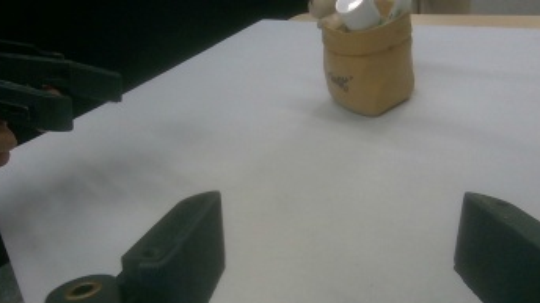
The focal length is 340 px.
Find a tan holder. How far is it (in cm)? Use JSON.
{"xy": [368, 58], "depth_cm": 26.9}
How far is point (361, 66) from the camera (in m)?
0.275
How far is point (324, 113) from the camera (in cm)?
33.1
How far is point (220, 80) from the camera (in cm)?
45.7
